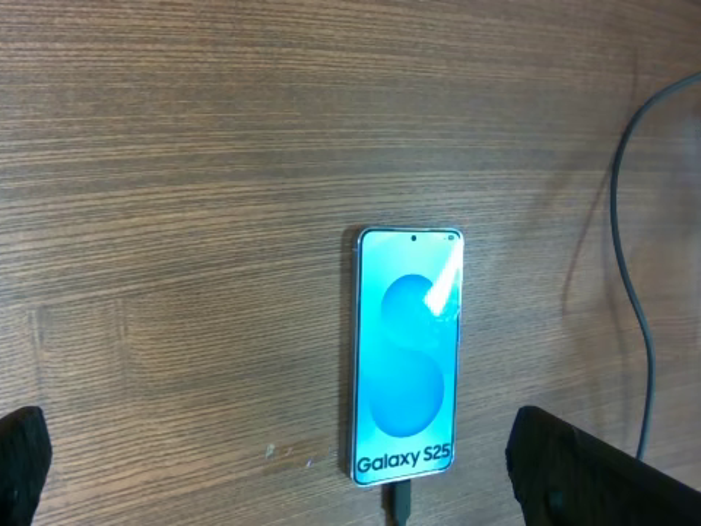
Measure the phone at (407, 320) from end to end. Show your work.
True size ~ 14.4 cm
Edge pixels: (402, 478), (410, 228)
Size in pixels = sqrt((410 - 402)**2 + (478 - 228)**2) = 250 px
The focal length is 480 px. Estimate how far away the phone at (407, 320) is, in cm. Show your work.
Distance from the camera = focal length * true size / size in pixels = 480 * 14.4 / 250 = 27.6 cm
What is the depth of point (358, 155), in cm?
26.1
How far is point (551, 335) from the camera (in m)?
0.32
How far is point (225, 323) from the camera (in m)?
0.24
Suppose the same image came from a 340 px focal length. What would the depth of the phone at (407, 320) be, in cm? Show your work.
Distance from the camera = focal length * true size / size in pixels = 340 * 14.4 / 250 = 19.6 cm
